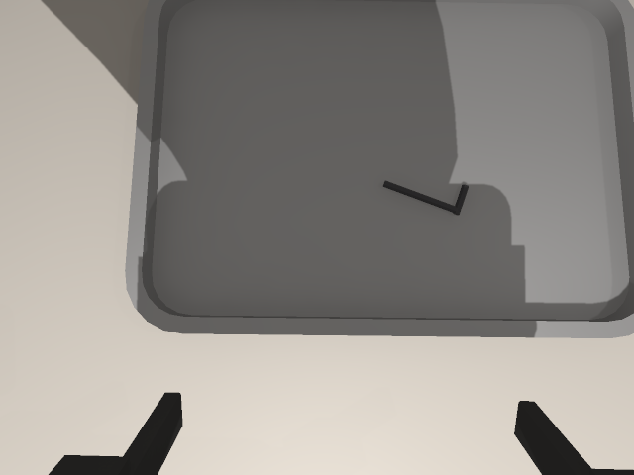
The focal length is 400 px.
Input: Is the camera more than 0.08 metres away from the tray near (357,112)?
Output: yes
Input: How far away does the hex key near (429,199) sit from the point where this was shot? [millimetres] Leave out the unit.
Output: 175
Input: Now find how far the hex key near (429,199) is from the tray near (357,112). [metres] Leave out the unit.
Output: 0.052
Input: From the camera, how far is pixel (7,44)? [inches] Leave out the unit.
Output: 7.5
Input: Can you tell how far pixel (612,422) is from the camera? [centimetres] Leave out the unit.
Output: 16.9
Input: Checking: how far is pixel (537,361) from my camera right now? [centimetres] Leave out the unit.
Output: 17.2
